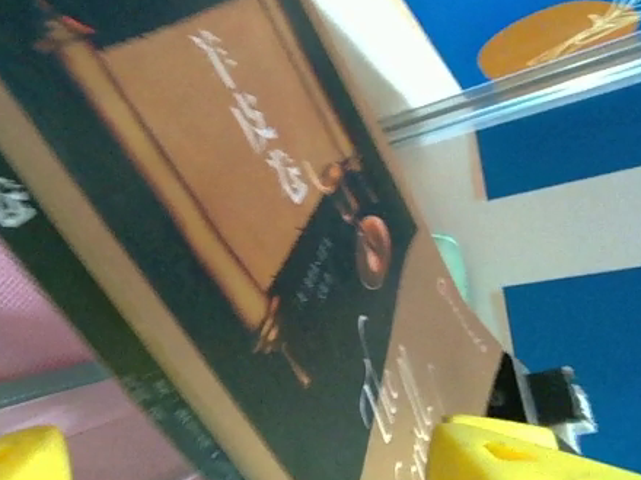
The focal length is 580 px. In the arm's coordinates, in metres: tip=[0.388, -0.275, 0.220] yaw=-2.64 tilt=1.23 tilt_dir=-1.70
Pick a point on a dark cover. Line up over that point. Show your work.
Dark cover: pixel (210, 185)
Going straight down, the gripper lands at: (234, 455)
Gap right in the picture ≈ -0.003 m
Gap up in the picture ≈ 0.051 m
Picture right, in the arm's axes = (cos(yaw), sin(yaw)) = (cos(-2.64), sin(-2.64)) = (-0.877, -0.481)
Picture up, in the arm's axes = (-sin(yaw), cos(yaw)) = (0.481, -0.877)
Move = gap right × picture right + gap up × picture up = -0.003 × (-0.877, -0.481) + 0.051 × (0.481, -0.877) = (0.027, -0.043) m
Goal = tip + move = (0.388, -0.275) + (0.027, -0.043) = (0.415, -0.318) m
Length of the move = √(0.027² + (-0.043)²) = 0.051 m
Lined up before moving (within 0.02 m)? 0.051 ≥ 0.02, so no
